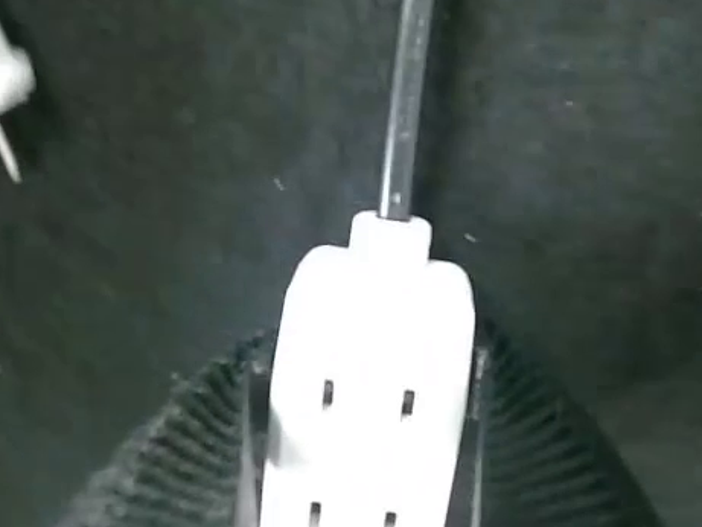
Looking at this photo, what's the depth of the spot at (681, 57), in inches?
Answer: Maybe 4.2 inches.
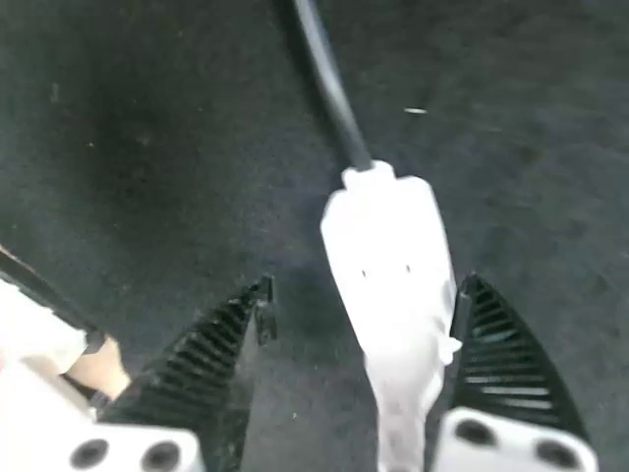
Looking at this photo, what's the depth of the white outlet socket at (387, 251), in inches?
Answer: Maybe 5.1 inches.
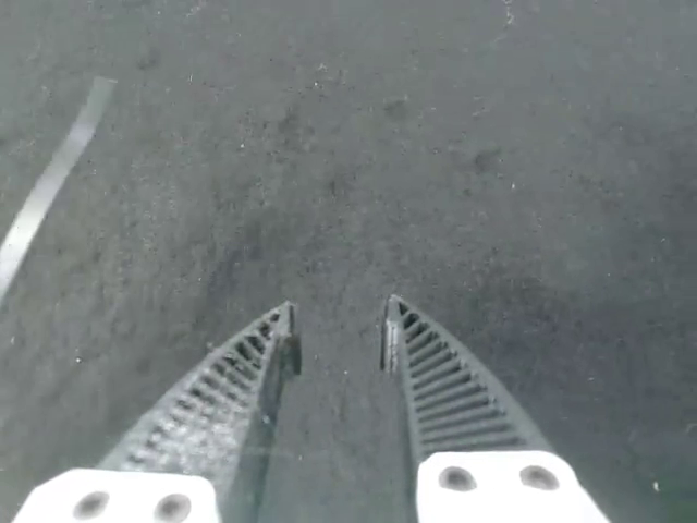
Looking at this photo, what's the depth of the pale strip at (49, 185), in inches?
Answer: Maybe 9.4 inches.
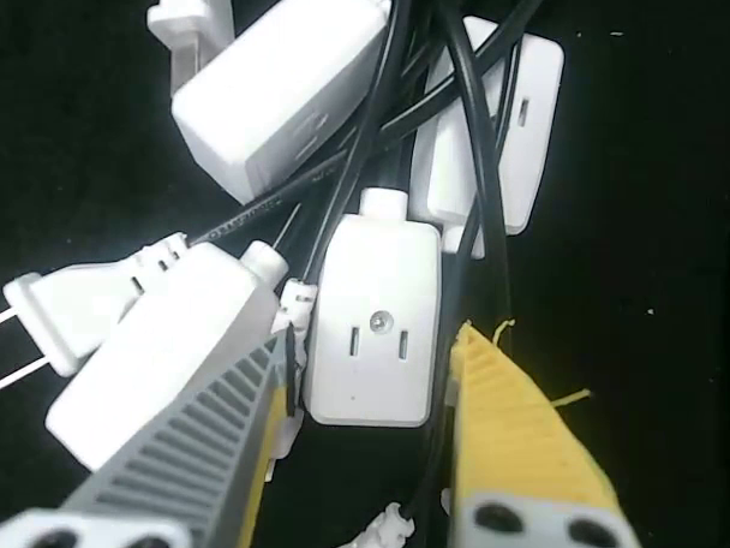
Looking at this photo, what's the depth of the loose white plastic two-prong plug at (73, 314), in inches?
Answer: Maybe 4.7 inches.
